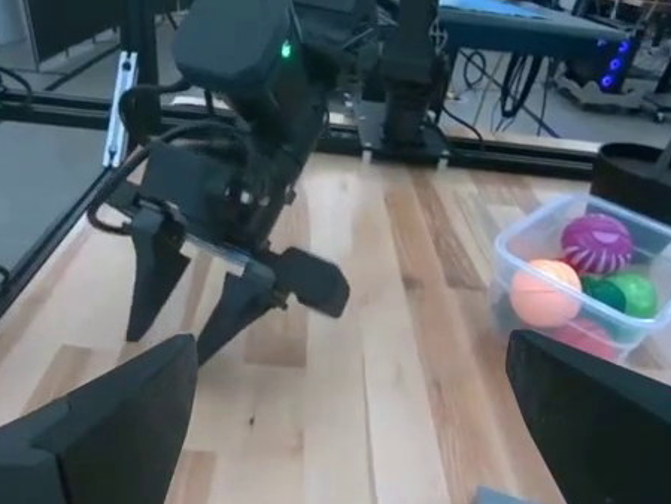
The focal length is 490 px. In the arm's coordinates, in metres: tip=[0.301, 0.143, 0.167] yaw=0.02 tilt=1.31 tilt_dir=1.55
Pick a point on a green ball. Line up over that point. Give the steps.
Green ball: pixel (635, 285)
Going straight down, the gripper lands: below the image
Gap right in the image ≈ 0.281 m
Gap up in the image ≈ 0.237 m
Image right, in the arm's axes = (cos(yaw), sin(yaw)) = (cos(0.02), sin(0.02)) = (1.000, 0.020)
Image up, in the arm's axes = (-sin(yaw), cos(yaw)) = (-0.020, 1.000)
Move = gap right × image right + gap up × image up = 0.281 × (1.000, 0.020) + 0.237 × (-0.020, 1.000) = (0.276, 0.243) m
New position = tip + move = (0.301, 0.143) + (0.276, 0.243) = (0.577, 0.386) m
Distance to move = √(0.276² + 0.243²) = 0.368 m
Lined up already (within 0.02 m)? 0.368 ≥ 0.02, so no
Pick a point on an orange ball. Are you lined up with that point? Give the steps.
Orange ball: pixel (546, 306)
Going straight down, the gripper lands: below the image
Gap right in the image ≈ 0.176 m
Gap up in the image ≈ 0.184 m
Image right, in the arm's axes = (cos(yaw), sin(yaw)) = (cos(0.02), sin(0.02)) = (1.000, 0.020)
Image up, in the arm's axes = (-sin(yaw), cos(yaw)) = (-0.020, 1.000)
Move = gap right × image right + gap up × image up = 0.176 × (1.000, 0.020) + 0.184 × (-0.020, 1.000) = (0.172, 0.188) m
New position = tip + move = (0.301, 0.143) + (0.172, 0.188) = (0.473, 0.331) m
Distance to move = √(0.172² + 0.188²) = 0.255 m
Lined up (within 0.02 m)? 0.255 ≥ 0.02, so no
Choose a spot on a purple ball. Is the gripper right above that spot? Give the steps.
Purple ball: pixel (595, 236)
Going straight down, the gripper lands: below the image
Gap right in the image ≈ 0.251 m
Gap up in the image ≈ 0.272 m
Image right, in the arm's axes = (cos(yaw), sin(yaw)) = (cos(0.02), sin(0.02)) = (1.000, 0.020)
Image up, in the arm's axes = (-sin(yaw), cos(yaw)) = (-0.020, 1.000)
Move = gap right × image right + gap up × image up = 0.251 × (1.000, 0.020) + 0.272 × (-0.020, 1.000) = (0.246, 0.277) m
New position = tip + move = (0.301, 0.143) + (0.246, 0.277) = (0.547, 0.420) m
Distance to move = √(0.246² + 0.277²) = 0.370 m
Lined up (within 0.02 m)? 0.370 ≥ 0.02, so no
